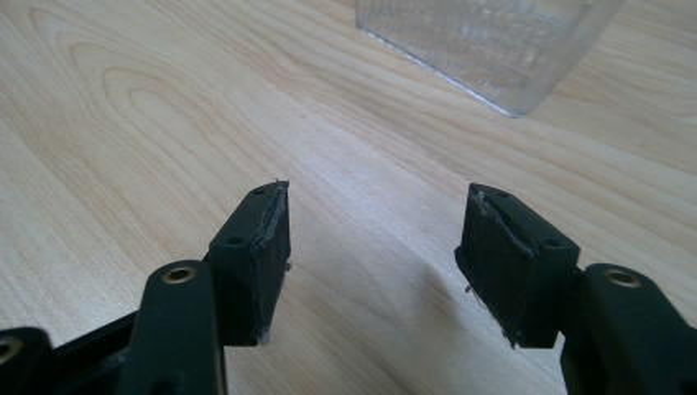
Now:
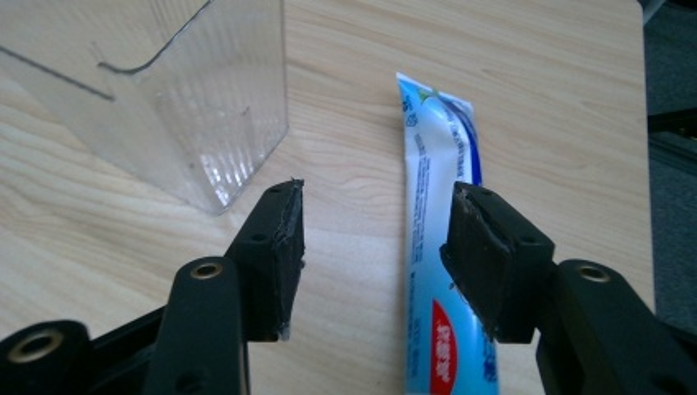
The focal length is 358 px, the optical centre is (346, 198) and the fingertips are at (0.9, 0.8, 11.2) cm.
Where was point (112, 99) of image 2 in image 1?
out of view
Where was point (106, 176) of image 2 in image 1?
[373, 52]
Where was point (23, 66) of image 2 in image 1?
out of view
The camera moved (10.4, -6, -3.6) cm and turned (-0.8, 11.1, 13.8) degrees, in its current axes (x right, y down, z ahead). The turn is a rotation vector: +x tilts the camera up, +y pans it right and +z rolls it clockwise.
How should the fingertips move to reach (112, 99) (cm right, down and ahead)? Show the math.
In image 1: out of view, so can't triangulate
Estimated depth ≈ 12.9 cm
Right of the camera = (x - centre x) × depth / focal length = (112 - 346) × 12.9 / 358 = -8.4 cm
Down from the camera = (y - centre y) × depth / focal length = (99 - 198) × 12.9 / 358 = -3.6 cm
Offset = (right, down, depth) - fingertips = (-8.4, -3.6, 12.9) - (0.9, 0.8, 11.2) = (-9.3, -4.4, 1.7) cm
Between the fingers? no
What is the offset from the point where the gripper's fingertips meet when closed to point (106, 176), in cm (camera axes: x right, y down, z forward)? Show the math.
In image 1: (373, 52)
Lens distortion: small
With the camera's turn undone = (373, 52) rotated by (0.8, -11.1, -13.8) degrees = (267, 50)
Disparity in x = 267 - 106 = 161 px
Pixels from centre = 267 - 346 = -79 px
Depth = (focal length × move right - pixels from centre × move ahead) / disparity = (358 × 10.4 - (-79) × (-3.6)) / 161 = (3723.2 - 284.4) / 161 = 3438.8 / 161 = 21.4 cm
Right of the camera ≈ -14.6 cm
Down from the camera ≈ -1.3 cm
Offset = (right, down, depth) - fingertips = (-14.6, -1.3, 21.4) - (0.9, 0.8, 11.2) = (-15.5, -2.1, 10.2) cm
Between the fingers? no
